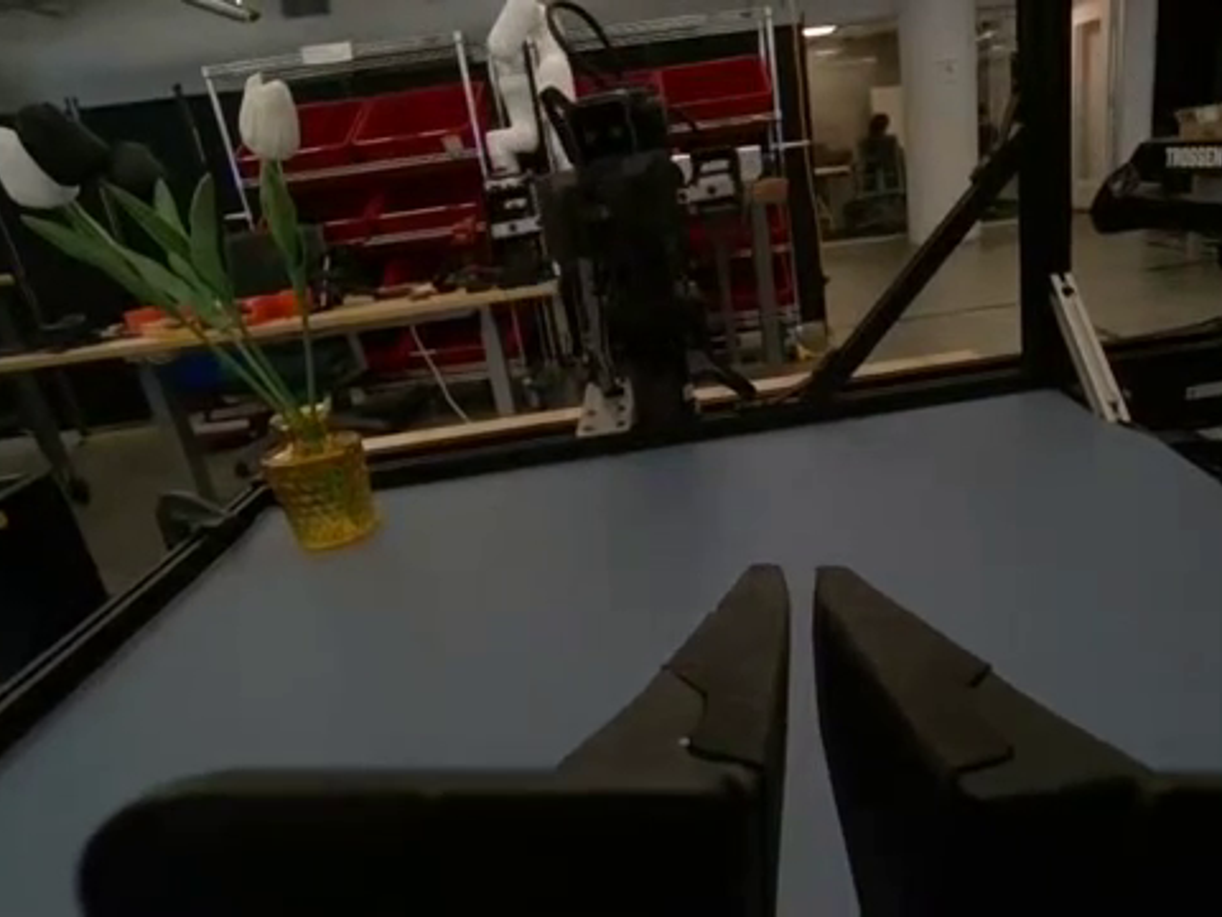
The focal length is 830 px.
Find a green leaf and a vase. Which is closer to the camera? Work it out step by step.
Green leaf: pixel (207, 220), depth ≈ 54.1 cm
Vase: pixel (314, 467), depth ≈ 61.0 cm
Compare the depths: 54.1 < 61.0
Answer: green leaf
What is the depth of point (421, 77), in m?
4.001
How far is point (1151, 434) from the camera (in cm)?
63.1
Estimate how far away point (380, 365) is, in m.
3.881
